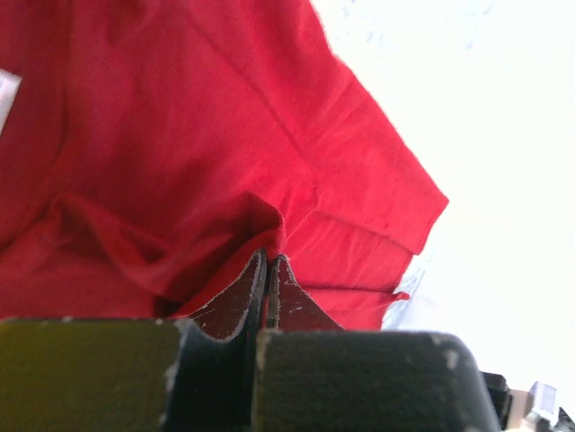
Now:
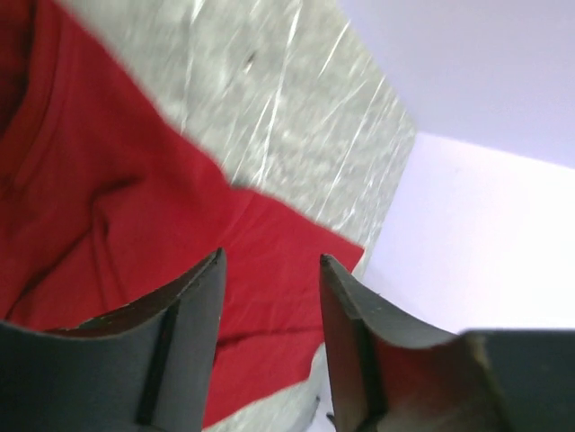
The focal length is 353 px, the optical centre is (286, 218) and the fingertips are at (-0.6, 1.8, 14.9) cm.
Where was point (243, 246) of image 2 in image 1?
[334, 144]
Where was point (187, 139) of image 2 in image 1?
out of view
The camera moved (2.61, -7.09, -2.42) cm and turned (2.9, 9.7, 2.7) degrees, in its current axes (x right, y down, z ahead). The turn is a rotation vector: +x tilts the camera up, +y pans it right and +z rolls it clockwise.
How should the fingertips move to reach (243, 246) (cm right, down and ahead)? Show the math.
Same point in image 1: (334, 144)
Lens distortion: small
With the camera's turn undone = (334, 144) rotated by (-2.9, -9.7, -2.7) degrees = (271, 162)
Parallax in y = 162 − 246 = -84 px
Pixels from centre = 162 − 218 = -56 px
Depth = (focal length × move down − pixels from centre × move ahead) ÷ parallax = (353 × (-7.09) − (-56) × (-2.42)) ÷ (-84) = (-2502.77 − 135.52) ÷ (-84) = -2638.29 ÷ (-84) = 31.4 cm
Right of the camera = (x − centre x) × depth ÷ focal length = (243 − 286) × 31.4 ÷ 353 = -3.8 cm
Down from the camera = (y − centre y) × depth ÷ focal length = (246 − 218) × 31.4 ÷ 353 = 2.5 cm
Offset = (right, down, depth) − fingertips = (-3.8, 2.5, 31.4) − (-0.6, 1.8, 14.9) = (-3.2, 0.7, 16.5) cm
Between the fingers? no
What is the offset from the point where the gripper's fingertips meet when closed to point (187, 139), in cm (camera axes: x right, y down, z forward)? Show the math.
Same point in image 1: out of view, so can't triangulate
Depth by eye ≈ 21.1 cm
Right of the camera = (x − centre x) × depth ÷ focal length = (187 − 286) × 21.1 ÷ 353 = -5.9 cm
Down from the camera = (y − centre y) × depth ÷ focal length = (139 − 218) × 21.1 ÷ 353 = -4.7 cm
Offset = (right, down, depth) − fingertips = (-5.9, -4.7, 21.1) − (-0.6, 1.8, 14.9) = (-5.3, -6.5, 6.2) cm
Between the fingers? no
